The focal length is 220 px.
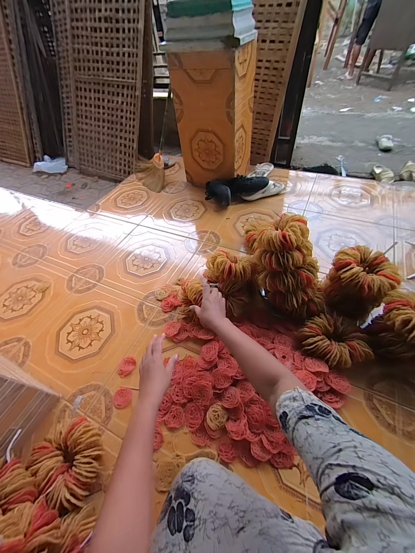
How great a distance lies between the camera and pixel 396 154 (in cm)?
164.1

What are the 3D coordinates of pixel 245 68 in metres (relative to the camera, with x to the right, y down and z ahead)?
(0.171, -0.945, 1.015)

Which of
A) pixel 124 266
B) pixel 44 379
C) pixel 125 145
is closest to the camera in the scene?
pixel 44 379

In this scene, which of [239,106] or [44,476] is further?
[239,106]

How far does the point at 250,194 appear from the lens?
4.060 ft

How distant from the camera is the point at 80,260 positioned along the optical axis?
1093 millimetres

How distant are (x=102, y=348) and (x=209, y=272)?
0.462m

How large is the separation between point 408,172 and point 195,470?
6.148ft

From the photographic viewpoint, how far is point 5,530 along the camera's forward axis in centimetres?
37.4

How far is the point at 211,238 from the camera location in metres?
1.093

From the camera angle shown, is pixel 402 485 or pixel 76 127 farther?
pixel 76 127

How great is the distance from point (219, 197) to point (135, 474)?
114.0 cm

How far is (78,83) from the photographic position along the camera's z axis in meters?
1.666

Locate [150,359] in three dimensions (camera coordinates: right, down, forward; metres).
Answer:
(-0.130, 0.190, 0.509)

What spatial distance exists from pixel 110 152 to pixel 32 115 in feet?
3.021

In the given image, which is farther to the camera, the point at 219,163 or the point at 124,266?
the point at 219,163

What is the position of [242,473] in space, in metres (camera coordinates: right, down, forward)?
(0.084, 0.482, 0.546)

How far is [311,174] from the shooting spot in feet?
4.448

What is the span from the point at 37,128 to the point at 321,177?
240.7cm

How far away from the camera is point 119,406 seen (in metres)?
0.665

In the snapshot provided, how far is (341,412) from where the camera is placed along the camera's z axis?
60.0cm

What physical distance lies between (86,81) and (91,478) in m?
2.280

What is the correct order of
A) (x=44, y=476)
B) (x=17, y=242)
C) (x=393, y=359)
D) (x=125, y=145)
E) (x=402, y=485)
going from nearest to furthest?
(x=402, y=485)
(x=44, y=476)
(x=393, y=359)
(x=17, y=242)
(x=125, y=145)
